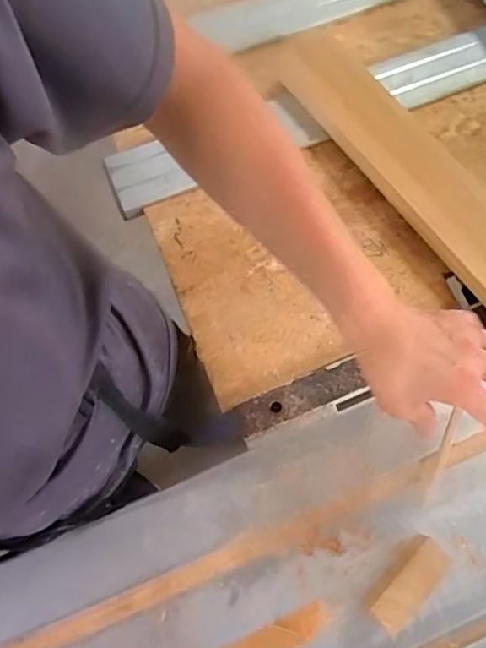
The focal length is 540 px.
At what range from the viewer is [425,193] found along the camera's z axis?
581 millimetres

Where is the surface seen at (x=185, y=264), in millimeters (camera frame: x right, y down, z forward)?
(-65, -68, 627)

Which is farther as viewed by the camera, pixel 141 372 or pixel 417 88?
pixel 417 88

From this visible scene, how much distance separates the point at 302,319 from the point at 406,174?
0.202 metres

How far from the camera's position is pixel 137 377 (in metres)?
0.513

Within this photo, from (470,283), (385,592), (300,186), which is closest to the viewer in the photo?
(300,186)

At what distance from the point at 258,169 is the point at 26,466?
0.259 metres

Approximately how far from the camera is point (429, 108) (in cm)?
66.6

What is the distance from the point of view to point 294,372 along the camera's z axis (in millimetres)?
566

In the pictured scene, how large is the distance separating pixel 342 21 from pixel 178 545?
690mm

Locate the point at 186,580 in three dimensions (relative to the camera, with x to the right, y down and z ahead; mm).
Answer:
(-52, 239, 506)

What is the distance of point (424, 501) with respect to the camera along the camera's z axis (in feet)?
1.664

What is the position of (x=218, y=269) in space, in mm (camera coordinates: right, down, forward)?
(-27, -63, 621)

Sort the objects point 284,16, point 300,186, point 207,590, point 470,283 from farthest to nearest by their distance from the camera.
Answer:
point 284,16 → point 470,283 → point 207,590 → point 300,186

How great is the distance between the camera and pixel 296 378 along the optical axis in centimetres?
56.2

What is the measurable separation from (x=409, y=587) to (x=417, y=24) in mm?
689

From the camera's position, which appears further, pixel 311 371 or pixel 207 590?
pixel 311 371

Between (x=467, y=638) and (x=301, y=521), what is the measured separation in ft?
0.593

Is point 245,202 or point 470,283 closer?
point 245,202

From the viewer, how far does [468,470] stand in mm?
513

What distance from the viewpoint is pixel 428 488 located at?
51.1 centimetres

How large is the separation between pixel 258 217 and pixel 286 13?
0.480 metres

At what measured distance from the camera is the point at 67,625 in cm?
50.3
